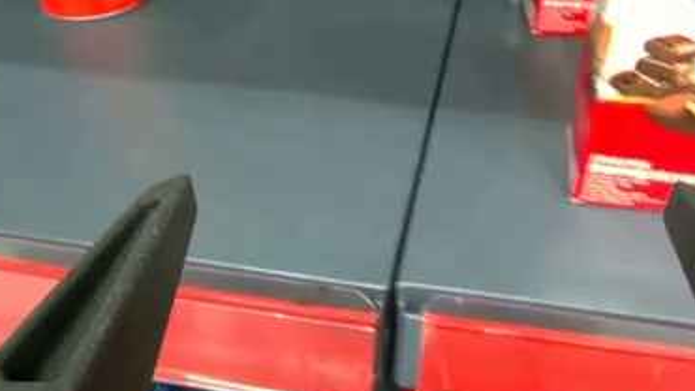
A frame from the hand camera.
point (74, 93) distance to camera: 0.325 meters
range delta point (427, 109) minus point (359, 218): 0.057 meters
estimated depth of point (609, 155): 0.228 meters
